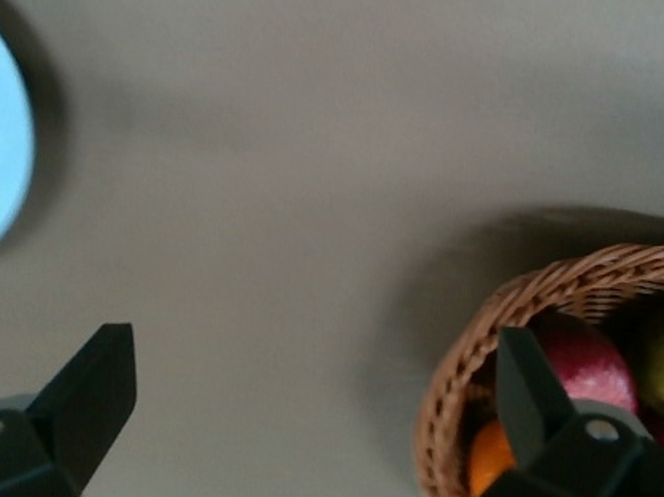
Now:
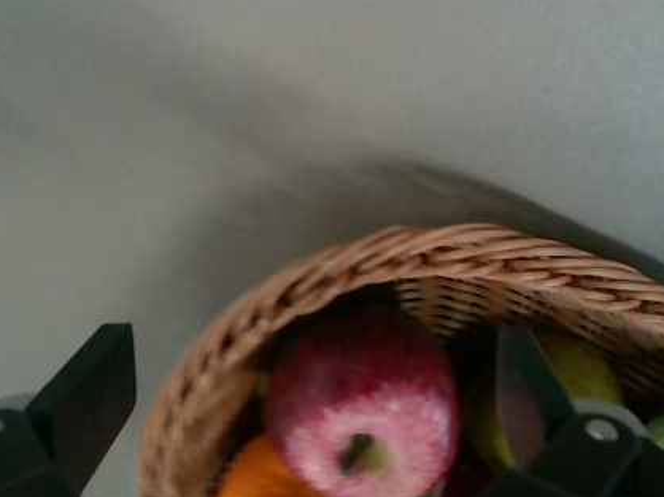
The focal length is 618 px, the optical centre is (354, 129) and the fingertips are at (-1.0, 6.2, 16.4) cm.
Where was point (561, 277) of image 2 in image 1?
out of view
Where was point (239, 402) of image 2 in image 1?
[461, 409]
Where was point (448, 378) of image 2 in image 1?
[618, 354]
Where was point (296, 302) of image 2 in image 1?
[500, 330]
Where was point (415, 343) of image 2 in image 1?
[590, 337]
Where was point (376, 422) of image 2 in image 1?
[582, 396]
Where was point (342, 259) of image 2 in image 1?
[526, 293]
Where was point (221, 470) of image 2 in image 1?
[462, 459]
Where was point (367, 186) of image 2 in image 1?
[512, 231]
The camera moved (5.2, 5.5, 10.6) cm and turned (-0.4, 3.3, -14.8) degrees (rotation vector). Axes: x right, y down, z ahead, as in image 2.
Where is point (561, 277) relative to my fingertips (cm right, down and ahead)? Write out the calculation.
Same point in image 1: out of view, so can't triangulate
Depth: about 22.5 cm
Right of the camera = (x - centre x) * depth / focal length = (561 - 354) * 22.5 / 618 = 7.5 cm
Down from the camera = (y - centre y) * depth / focal length = (277 - 129) * 22.5 / 618 = 5.4 cm
Offset = (right, down, depth) - fingertips = (7.5, 5.4, 22.5) - (-1.0, 6.2, 16.4) = (8.5, -0.8, 6.1) cm
Is that point where the fingertips would close? no
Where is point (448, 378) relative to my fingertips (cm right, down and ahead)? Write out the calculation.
Same point in image 1: (618, 354)
Lens distortion: small
Corrected for the turn = (618, 354) rotated by (0.4, -3.3, 14.8) degrees = (513, 399)
Disparity in x = 513 - 448 = 65 px
Pixels from centre = 513 - 354 = 159 px
Depth = (focal length * move right - pixels from centre * move ahead) / disparity = (618 * 5.2 - 159 * 10.6) / 65 = (3213.6 - 1685.4) / 65 = 1528.2 / 65 = 23.5 cm
Right of the camera = (x - centre x) * depth / focal length = (448 - 354) * 23.5 / 618 = 3.6 cm
Down from the camera = (y - centre y) * depth / focal length = (378 - 129) * 23.5 / 618 = 9.5 cm
Offset = (right, down, depth) - fingertips = (3.6, 9.5, 23.5) - (-1.0, 6.2, 16.4) = (4.6, 3.3, 7.1) cm
Is that point where the fingertips would close? no
